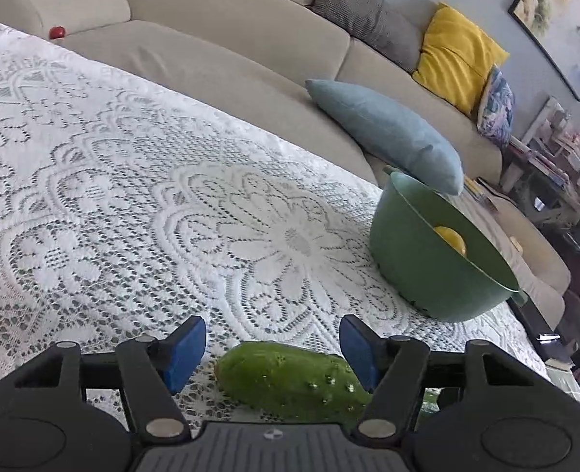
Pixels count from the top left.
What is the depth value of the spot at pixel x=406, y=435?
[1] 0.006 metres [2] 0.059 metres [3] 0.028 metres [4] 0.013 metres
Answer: 2
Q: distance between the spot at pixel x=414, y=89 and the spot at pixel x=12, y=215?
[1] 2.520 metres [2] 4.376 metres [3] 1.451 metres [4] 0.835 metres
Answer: 3
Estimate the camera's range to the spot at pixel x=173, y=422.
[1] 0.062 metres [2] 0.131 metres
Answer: 1
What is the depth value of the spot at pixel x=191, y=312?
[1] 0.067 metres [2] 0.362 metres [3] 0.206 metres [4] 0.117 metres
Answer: 3
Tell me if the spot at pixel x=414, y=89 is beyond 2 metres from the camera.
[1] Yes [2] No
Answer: 2
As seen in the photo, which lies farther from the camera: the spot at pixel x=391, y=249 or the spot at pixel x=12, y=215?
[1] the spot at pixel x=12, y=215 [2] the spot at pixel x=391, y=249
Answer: 2
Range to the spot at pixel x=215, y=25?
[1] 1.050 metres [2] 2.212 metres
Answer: 1
